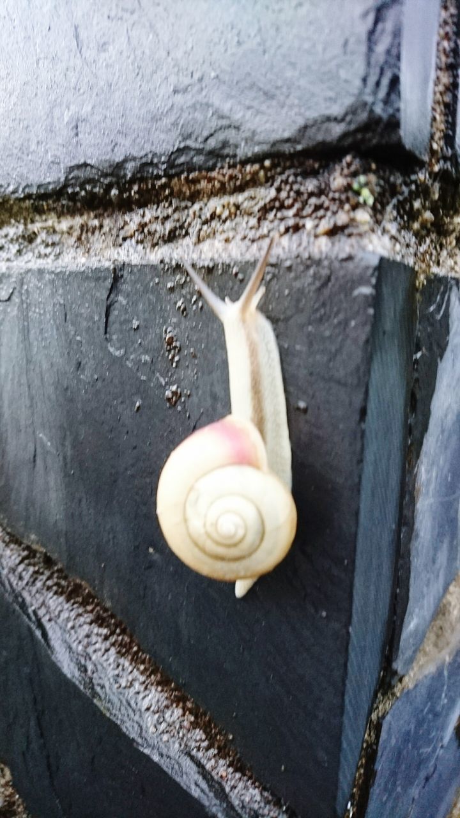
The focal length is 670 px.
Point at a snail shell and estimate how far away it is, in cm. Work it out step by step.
Pixel: (225, 503)
Opposite edges: (206, 426), (245, 577)
Size in the image = √((245 − 206)² + (577 − 426)²) = 156 px
Actual size ≈ 2.0 cm
Depth = focal length × actual size ÷ size in the image = 670 × 2.0 ÷ 156 = 8.6 cm
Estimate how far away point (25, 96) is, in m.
0.11
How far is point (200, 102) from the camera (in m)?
0.09
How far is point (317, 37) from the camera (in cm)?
7.5
